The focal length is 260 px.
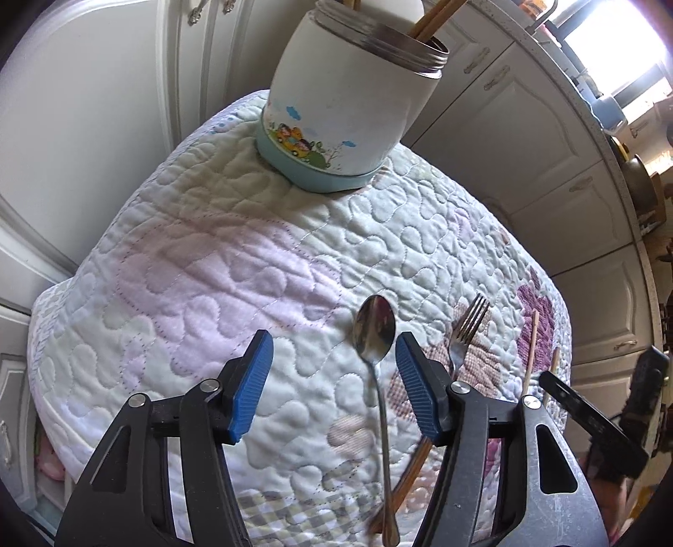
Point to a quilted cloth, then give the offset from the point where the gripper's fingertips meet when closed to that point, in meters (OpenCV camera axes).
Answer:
(219, 269), offset (-0.065, -0.038, 0.010)

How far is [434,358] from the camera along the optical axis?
176 millimetres

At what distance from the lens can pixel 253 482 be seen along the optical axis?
0.109 metres

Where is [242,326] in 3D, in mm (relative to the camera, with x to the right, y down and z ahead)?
(-50, 28, 137)

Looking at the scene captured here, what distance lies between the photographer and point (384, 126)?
133 millimetres

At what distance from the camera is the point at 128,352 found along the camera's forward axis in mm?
105

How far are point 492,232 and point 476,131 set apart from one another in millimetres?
580

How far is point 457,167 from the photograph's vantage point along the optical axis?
2.468ft

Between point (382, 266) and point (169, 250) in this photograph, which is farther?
point (382, 266)

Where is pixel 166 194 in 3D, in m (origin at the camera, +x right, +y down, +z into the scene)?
(-0.110, -0.053, 0.140)

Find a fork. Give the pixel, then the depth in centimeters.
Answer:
(467, 326), 19.8 centimeters

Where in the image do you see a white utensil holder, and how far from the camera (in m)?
(345, 97), 0.112 m

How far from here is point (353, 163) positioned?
0.522 feet

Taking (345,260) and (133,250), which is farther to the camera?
(345,260)

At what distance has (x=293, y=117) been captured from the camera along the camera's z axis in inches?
5.18

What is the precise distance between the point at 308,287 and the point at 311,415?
7.7 centimetres

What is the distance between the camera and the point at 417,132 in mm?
706

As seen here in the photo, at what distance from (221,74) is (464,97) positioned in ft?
2.030

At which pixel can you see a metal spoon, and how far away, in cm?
(374, 328), 15.5 cm

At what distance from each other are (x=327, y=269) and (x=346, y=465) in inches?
5.05
